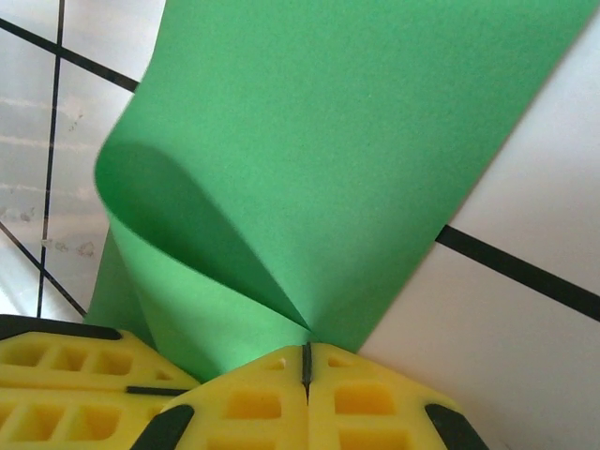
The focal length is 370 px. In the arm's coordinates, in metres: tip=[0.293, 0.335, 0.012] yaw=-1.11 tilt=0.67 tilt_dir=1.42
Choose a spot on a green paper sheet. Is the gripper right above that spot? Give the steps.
Green paper sheet: at (298, 142)
Going straight down, the gripper lands at: (313, 361)
Offset right in the image ≈ -0.001 m
Offset up in the image ≈ 0.055 m
Image right, in the arm's axes = (cos(yaw), sin(yaw)) = (cos(-1.11), sin(-1.11)) = (0.445, -0.896)
Image up, in the arm's axes = (-sin(yaw), cos(yaw)) = (0.896, 0.445)
Move = offset right * image right + offset up * image up = -0.001 * (0.445, -0.896) + 0.055 * (0.896, 0.445) = (0.049, 0.025) m
New position = tip + move = (0.293, 0.335) + (0.049, 0.025) = (0.342, 0.360) m
Distance to move = sqrt(0.049^2 + 0.025^2) = 0.055 m
Lined up (within 0.02 m)? 0.055 >= 0.02, so no
